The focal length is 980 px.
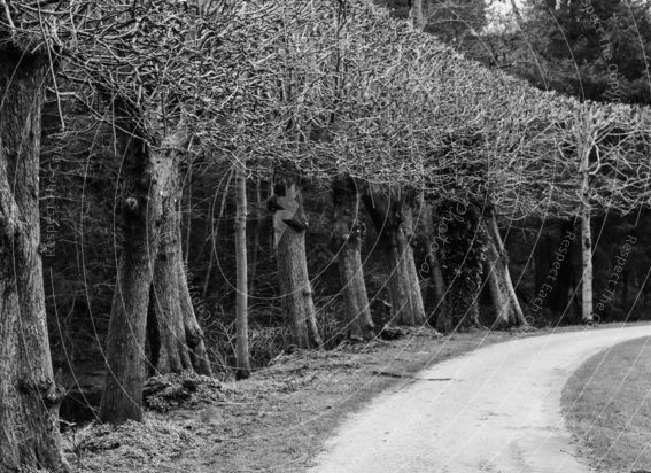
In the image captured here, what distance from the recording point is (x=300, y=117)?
24232mm

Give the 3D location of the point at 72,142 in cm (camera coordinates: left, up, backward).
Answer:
(756, 280, -2907)

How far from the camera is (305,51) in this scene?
22.8 meters

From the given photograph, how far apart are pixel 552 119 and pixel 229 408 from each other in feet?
77.6

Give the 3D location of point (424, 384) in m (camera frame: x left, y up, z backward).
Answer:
(-2.21, -3.30, -22.00)

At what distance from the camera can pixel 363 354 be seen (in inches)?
1094

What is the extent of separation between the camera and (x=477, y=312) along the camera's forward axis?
3708 centimetres

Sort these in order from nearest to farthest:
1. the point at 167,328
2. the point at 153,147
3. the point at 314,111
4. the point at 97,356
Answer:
the point at 153,147 → the point at 167,328 → the point at 314,111 → the point at 97,356

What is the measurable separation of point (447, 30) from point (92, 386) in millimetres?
22825

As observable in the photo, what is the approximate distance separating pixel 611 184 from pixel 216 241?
1685 centimetres

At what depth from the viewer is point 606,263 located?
4959 centimetres

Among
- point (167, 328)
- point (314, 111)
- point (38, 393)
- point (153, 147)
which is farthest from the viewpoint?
point (314, 111)

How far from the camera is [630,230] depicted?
47.2 m

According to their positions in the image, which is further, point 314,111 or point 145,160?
point 314,111

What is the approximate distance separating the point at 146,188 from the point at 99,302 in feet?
71.2

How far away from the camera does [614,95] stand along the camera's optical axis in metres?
43.9

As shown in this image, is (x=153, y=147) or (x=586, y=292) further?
(x=586, y=292)

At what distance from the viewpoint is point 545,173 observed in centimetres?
4006

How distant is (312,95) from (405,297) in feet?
39.1

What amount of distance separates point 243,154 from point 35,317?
369 inches

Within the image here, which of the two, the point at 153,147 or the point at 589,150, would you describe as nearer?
the point at 153,147

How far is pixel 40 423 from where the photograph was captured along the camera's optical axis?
12.3 m

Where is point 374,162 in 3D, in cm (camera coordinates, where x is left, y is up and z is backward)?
(-139, 209, -2773)
